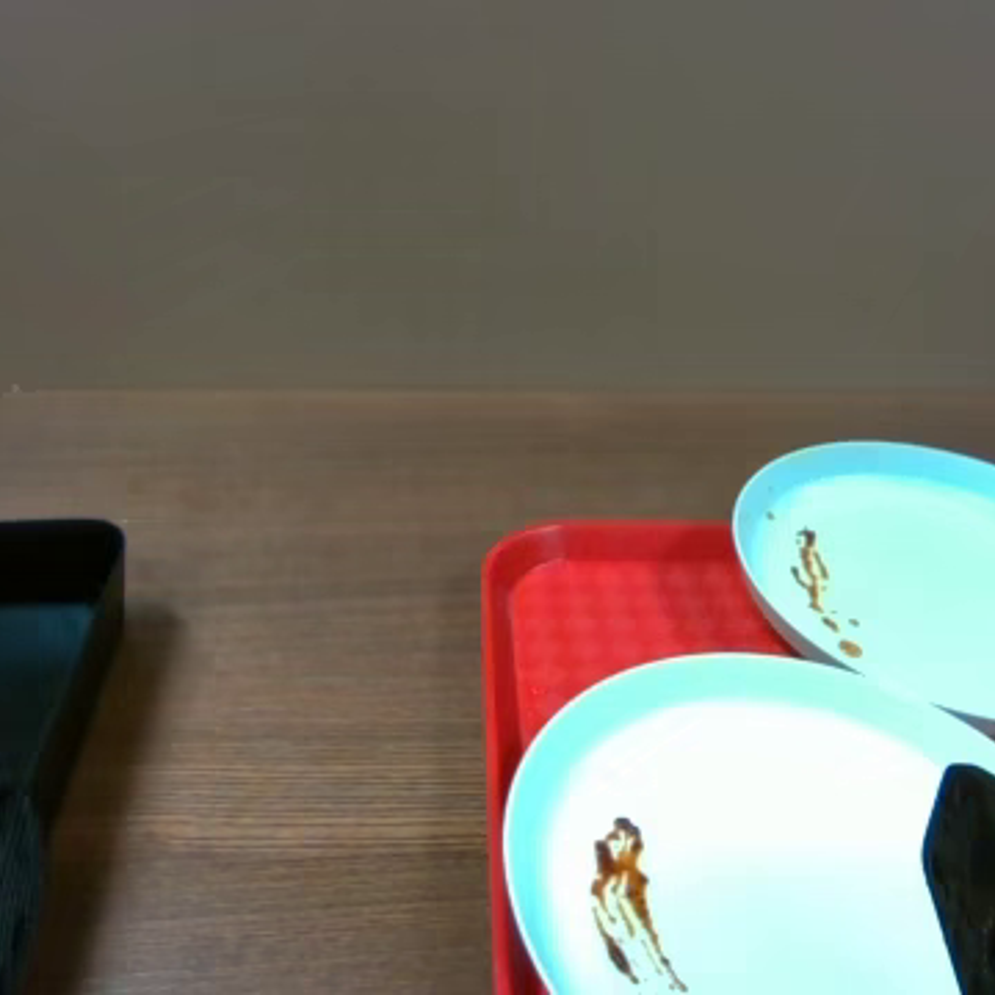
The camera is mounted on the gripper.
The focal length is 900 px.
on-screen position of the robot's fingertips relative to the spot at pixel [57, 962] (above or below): above
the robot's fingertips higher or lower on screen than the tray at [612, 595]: lower
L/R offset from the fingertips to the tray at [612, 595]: 59 mm to the right
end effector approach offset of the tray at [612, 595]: 280 mm
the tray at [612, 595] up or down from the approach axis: down
